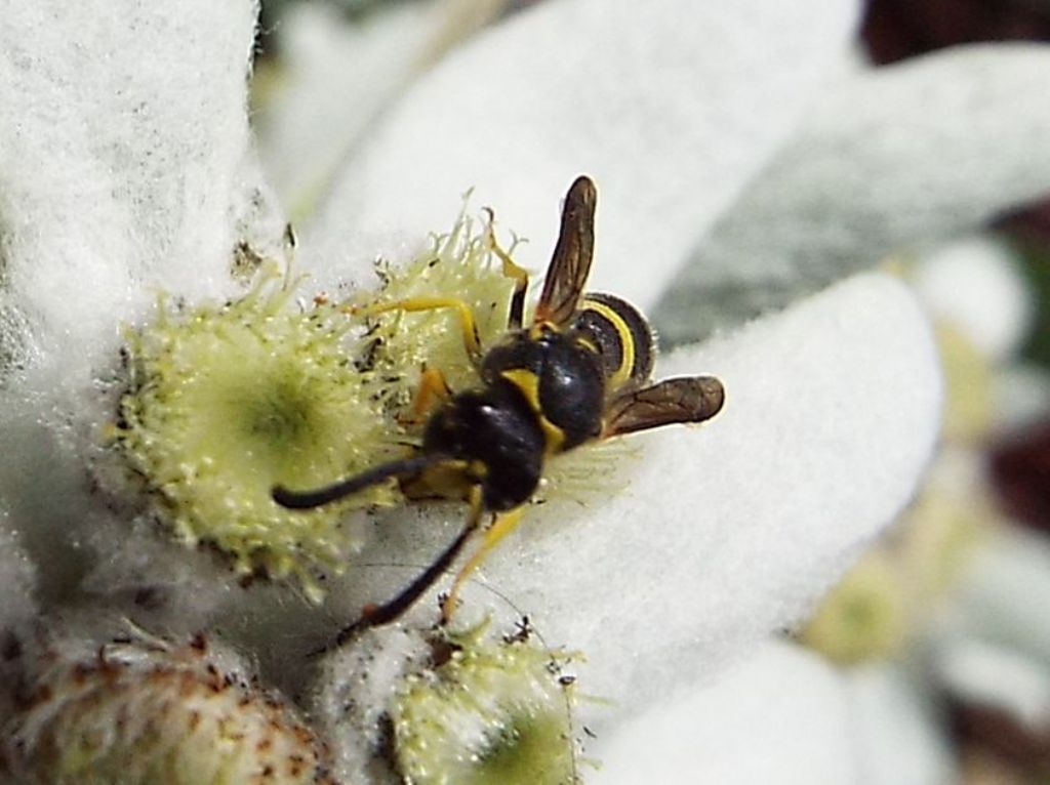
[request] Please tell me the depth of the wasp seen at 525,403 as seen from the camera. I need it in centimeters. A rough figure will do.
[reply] 5
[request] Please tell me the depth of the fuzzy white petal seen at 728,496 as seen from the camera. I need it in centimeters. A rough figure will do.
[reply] 6
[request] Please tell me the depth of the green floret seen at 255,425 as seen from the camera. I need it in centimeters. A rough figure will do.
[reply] 5
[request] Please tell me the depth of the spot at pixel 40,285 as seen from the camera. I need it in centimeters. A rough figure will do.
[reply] 5
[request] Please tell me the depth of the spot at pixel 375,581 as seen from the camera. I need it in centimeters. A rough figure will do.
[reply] 5
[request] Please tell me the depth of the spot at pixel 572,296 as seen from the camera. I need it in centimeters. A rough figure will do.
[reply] 6
